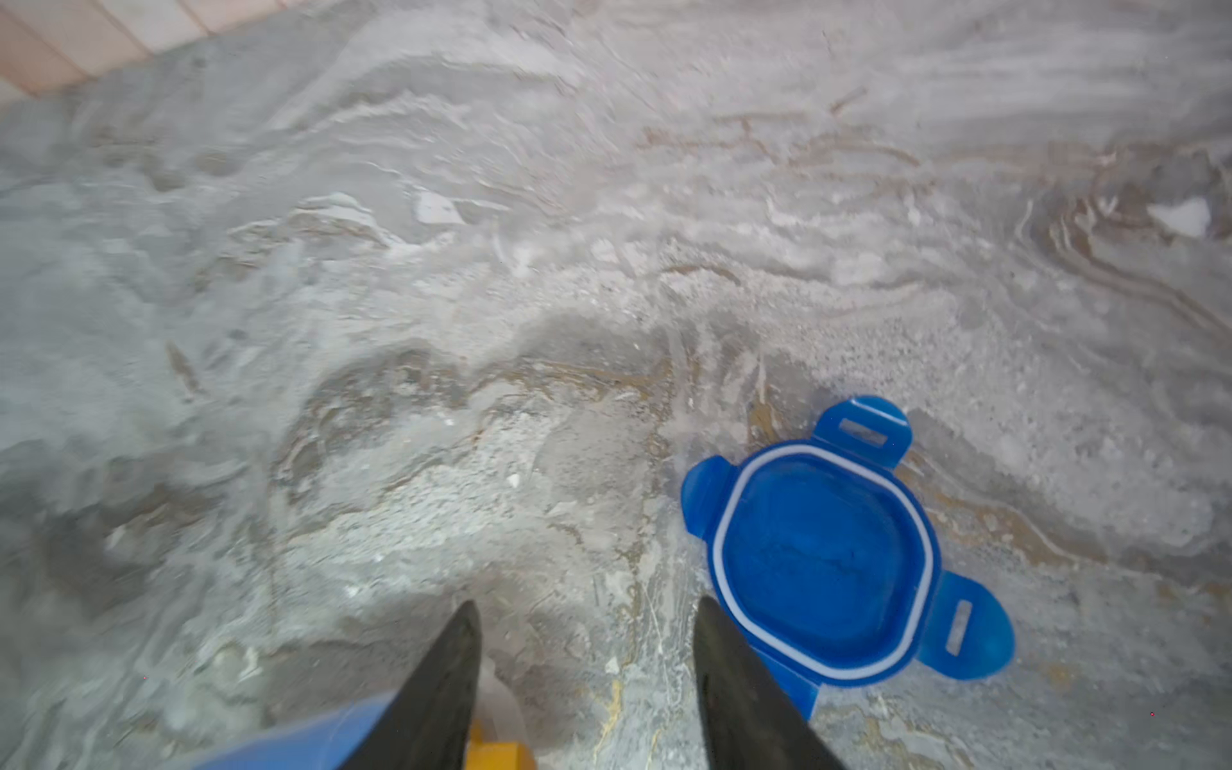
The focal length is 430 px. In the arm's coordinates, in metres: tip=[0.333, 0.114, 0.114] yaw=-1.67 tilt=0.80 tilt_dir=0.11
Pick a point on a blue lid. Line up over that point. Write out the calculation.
Blue lid: at (827, 559)
Where the gripper would land: (643, 578)
Error right in the picture ≈ 0.079 m
Error up in the picture ≈ 0.009 m
Picture right, in the arm's axes = (cos(yaw), sin(yaw)) = (cos(-1.67), sin(-1.67)) = (-0.099, -0.995)
Picture up, in the arm's axes = (-sin(yaw), cos(yaw)) = (0.995, -0.099)
Move = error right × picture right + error up × picture up = 0.079 × (-0.099, -0.995) + 0.009 × (0.995, -0.099) = (0.001, -0.079) m
New position = tip + move = (0.333, 0.114) + (0.001, -0.079) = (0.334, 0.035) m
Distance to move = √(0.001² + (-0.079)²) = 0.079 m
Lined up before moving (within 0.02 m)? 0.079 ≥ 0.02, so no
